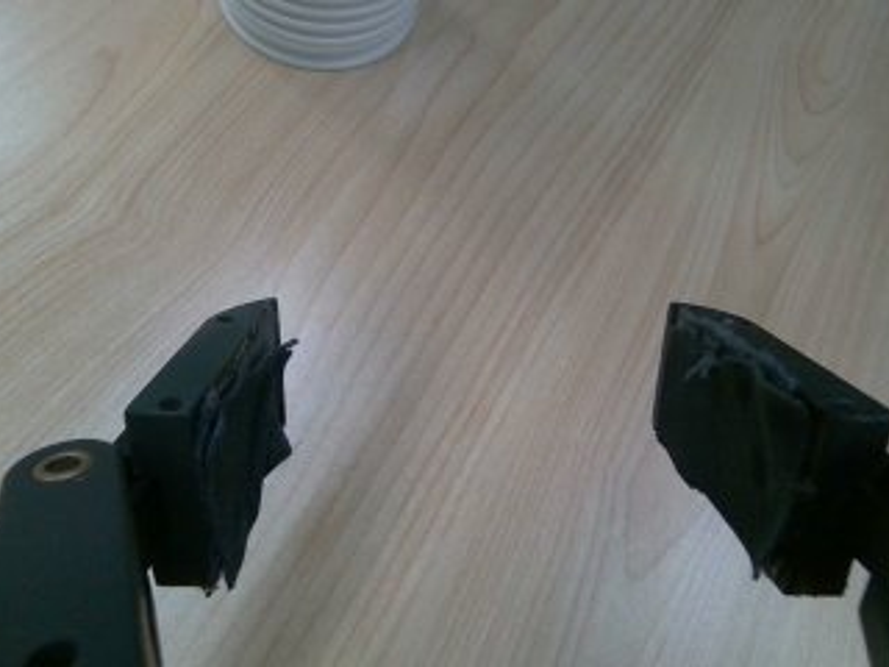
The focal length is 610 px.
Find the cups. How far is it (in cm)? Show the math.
Pixel: (320, 29)
Edges: (240, 36), (406, 36)
Size in pixels = 406 - 240 = 166 px
Physical size ≈ 5.9 cm
Depth = focal length * physical size / size in pixels = 610 * 5.9 / 166 = 21.7 cm
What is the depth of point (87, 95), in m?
0.19
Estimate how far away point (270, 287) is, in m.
0.18
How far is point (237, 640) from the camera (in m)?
0.14
